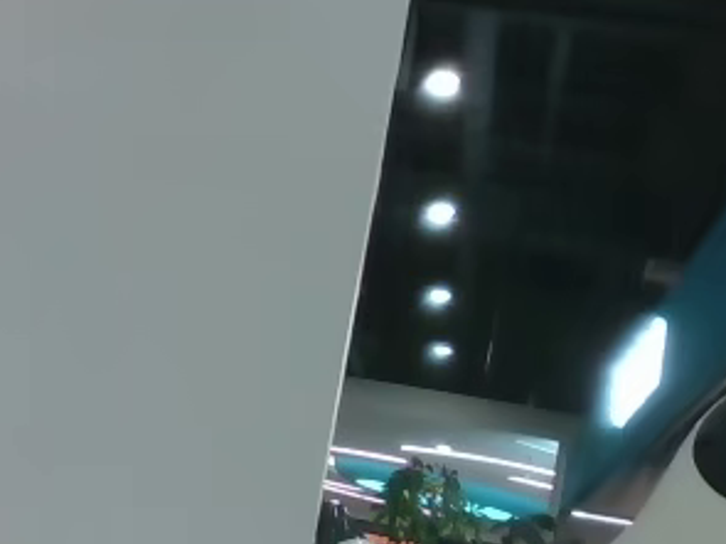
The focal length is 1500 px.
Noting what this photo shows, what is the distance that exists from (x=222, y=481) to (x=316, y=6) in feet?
0.954

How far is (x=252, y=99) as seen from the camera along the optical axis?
0.910 m

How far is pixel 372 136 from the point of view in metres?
0.907

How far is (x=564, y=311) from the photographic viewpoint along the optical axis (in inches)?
220.96

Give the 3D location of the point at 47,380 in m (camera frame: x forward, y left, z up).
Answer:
(0.873, 0.184, -0.063)

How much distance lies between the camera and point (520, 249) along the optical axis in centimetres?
562.5

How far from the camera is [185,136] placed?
90.4 centimetres

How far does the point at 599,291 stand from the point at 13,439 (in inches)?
192.22

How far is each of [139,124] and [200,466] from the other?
0.208m

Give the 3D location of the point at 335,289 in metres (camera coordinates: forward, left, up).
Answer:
(0.888, 0.016, -0.010)

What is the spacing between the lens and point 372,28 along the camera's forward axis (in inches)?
36.26

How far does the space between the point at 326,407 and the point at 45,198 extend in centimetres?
20.9

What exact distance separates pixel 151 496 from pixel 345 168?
0.225 metres

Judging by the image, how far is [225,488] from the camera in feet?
2.831

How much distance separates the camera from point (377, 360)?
218.82 inches

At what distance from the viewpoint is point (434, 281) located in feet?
18.380

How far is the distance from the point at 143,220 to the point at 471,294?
473.9 centimetres

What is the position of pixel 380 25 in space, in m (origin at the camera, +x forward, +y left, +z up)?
(0.922, -0.010, 0.146)
